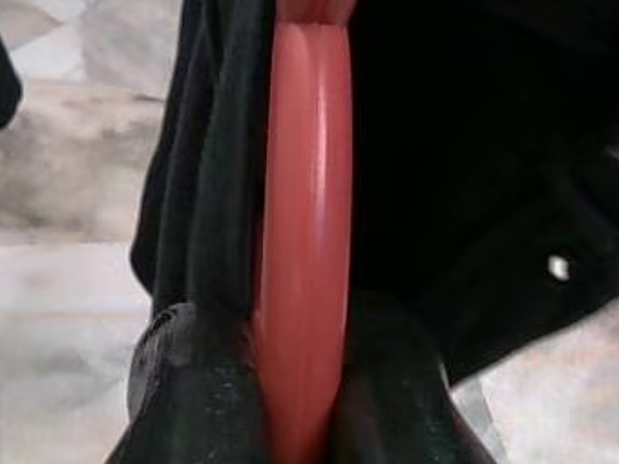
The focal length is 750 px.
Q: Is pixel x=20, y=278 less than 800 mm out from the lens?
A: no
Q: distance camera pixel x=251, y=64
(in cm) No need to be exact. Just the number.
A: 9
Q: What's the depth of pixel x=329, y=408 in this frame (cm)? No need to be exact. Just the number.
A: 7
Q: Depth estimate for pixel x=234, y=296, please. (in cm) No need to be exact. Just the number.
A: 9
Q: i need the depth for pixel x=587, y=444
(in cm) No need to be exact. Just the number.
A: 91
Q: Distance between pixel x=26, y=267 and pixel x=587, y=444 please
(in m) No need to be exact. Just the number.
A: 0.77
